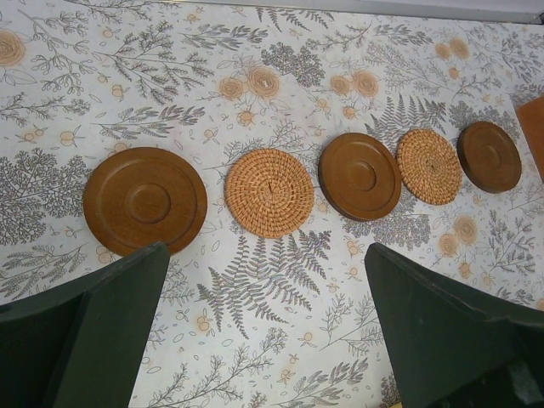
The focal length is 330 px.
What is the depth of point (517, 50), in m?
0.58
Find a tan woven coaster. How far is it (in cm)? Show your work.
Location: (269, 184)
Edges: (238, 161), (301, 224)
Apparent size = √((301 - 238)² + (224 - 161)²) = 89 px
Physical size ≈ 9.5 cm
Depth = focal length · physical size / apparent size = 330 · 9.5 / 89 = 35.2 cm
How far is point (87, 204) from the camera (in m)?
0.29
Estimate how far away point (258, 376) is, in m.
0.31
